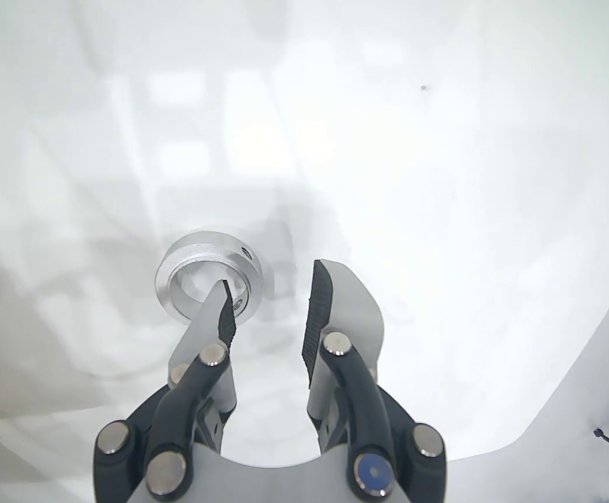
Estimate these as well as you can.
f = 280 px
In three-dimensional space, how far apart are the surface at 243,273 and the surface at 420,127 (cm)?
That's roughly 9.9 centimeters.

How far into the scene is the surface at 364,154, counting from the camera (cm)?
12.3 centimeters.

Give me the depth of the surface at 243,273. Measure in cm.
The depth is 13.1 centimeters.

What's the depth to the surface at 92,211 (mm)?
Maybe 116 millimeters.

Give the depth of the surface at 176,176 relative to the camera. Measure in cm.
It's 11.5 centimeters away.

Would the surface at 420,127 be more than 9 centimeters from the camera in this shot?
yes

